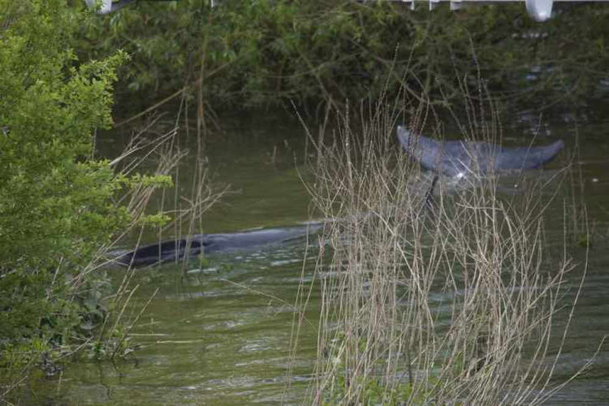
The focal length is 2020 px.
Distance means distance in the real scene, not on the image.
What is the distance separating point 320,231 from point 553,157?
6.82m

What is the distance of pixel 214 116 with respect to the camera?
38844 mm

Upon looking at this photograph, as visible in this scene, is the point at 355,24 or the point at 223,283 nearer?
the point at 223,283

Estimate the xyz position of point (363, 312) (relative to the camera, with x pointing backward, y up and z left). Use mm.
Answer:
(-9437, -510, -273)

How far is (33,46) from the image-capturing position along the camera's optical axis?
1052 centimetres

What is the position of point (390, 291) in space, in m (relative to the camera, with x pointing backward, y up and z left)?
(-9.65, -0.42, -0.41)

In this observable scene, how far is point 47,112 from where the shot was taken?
10125mm

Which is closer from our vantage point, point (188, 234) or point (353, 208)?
point (353, 208)

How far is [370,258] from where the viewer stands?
382 inches

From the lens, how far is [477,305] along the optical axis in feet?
31.1

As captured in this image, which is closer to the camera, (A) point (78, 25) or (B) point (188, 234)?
(A) point (78, 25)

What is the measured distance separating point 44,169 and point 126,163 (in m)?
20.8

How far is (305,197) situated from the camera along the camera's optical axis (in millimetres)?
26891

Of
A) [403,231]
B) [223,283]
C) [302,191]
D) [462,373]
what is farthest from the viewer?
[302,191]

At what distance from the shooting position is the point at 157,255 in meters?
20.1

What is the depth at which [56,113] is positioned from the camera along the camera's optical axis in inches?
400

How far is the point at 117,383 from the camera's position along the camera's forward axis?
13.2 metres

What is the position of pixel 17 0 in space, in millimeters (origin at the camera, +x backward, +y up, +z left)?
(-10516, 1050, 1489)

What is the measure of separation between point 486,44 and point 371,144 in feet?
87.8

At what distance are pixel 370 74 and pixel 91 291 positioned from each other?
23250 millimetres

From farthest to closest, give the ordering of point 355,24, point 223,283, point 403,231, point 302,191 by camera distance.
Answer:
1. point 355,24
2. point 302,191
3. point 223,283
4. point 403,231

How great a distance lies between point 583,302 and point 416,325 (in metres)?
6.99

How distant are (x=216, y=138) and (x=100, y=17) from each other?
852 cm
